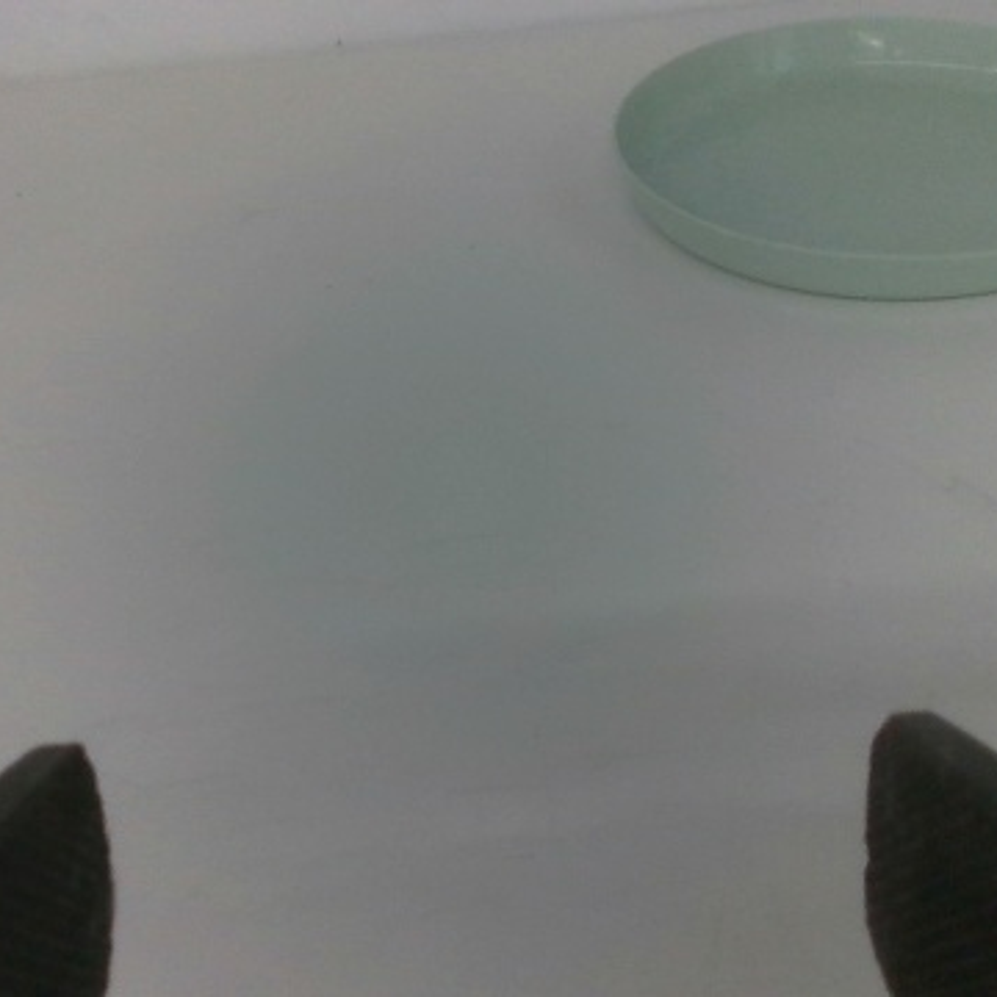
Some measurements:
Along the gripper's pointing direction, the mint green bowl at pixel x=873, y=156 lies ahead of the fingertips by 14 inches.
The sideways correction needed to align the end effector with the mint green bowl is 6 inches to the right.
